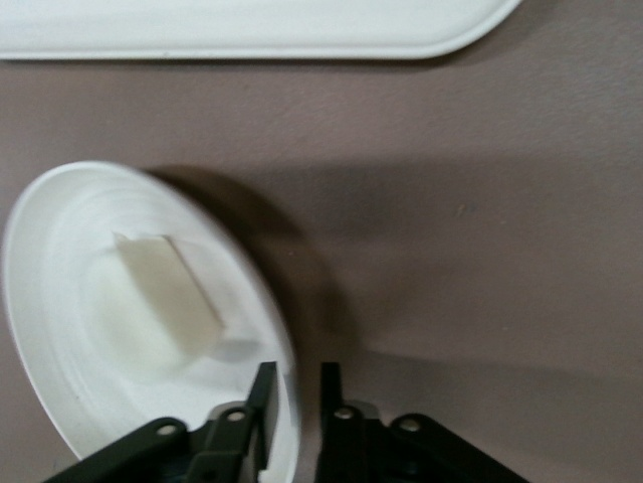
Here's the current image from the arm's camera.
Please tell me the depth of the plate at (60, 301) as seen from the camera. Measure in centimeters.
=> Approx. 22.9 centimetres
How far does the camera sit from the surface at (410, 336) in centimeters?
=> Approx. 15.3 centimetres
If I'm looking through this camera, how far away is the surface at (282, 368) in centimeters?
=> Approx. 15.5 centimetres
